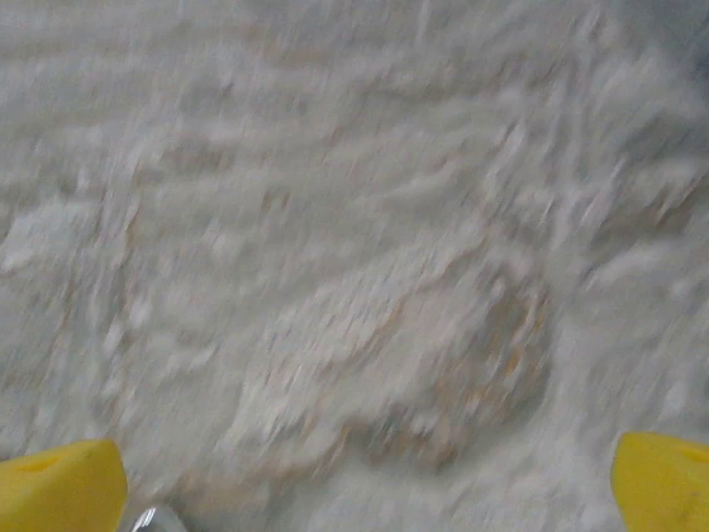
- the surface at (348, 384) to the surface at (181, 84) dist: 19.5 cm
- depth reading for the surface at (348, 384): 22.4 cm
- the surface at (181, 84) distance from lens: 28.5 cm
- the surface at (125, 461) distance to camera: 21.6 cm
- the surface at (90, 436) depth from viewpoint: 22.0 cm
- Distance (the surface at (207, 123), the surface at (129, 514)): 19.7 cm
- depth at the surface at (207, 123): 27.5 cm
